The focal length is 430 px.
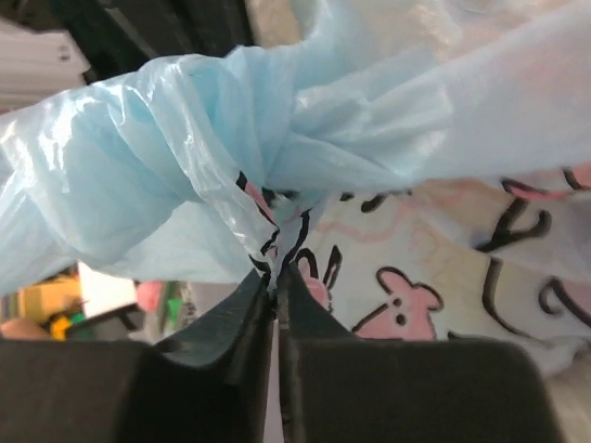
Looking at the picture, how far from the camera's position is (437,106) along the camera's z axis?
0.482 ft

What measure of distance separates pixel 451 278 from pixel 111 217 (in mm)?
222

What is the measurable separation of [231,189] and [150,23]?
0.061 meters

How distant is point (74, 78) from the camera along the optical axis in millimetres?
439

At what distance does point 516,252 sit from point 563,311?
0.038 meters

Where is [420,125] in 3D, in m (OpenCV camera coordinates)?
(0.043, -0.033, 0.146)

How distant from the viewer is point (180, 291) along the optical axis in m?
0.933

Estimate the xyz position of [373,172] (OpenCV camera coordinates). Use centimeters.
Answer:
(2.7, -1.7, 14.7)

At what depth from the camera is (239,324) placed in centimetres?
8.8

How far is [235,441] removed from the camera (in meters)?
0.068

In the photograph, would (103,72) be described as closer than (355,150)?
No

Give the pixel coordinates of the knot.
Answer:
(154, 151)

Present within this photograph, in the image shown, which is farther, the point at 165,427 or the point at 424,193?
the point at 424,193

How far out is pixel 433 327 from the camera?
11.72 inches

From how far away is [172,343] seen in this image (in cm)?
7.5

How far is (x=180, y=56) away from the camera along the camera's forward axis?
0.137m

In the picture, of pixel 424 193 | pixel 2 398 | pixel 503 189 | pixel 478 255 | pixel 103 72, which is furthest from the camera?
pixel 424 193

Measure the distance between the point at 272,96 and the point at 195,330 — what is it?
0.087 metres
